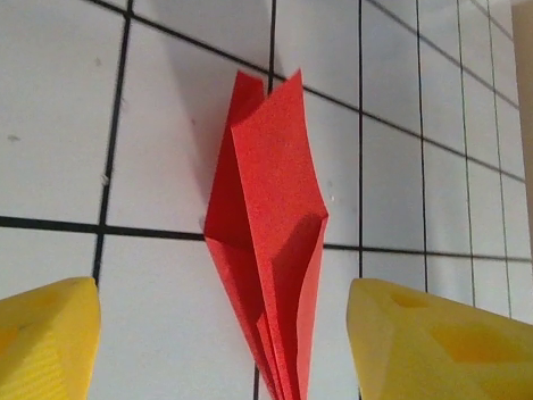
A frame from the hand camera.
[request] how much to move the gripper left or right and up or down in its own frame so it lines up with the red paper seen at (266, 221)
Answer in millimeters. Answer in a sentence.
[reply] The in-plane displacement from the gripper axis to the red paper seen at (266, 221) amounts to 23 mm to the right and 64 mm down.
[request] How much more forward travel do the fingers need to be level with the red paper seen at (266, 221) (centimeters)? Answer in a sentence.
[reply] To be level with the red paper seen at (266, 221), the gripper must still advance 11.2 cm.
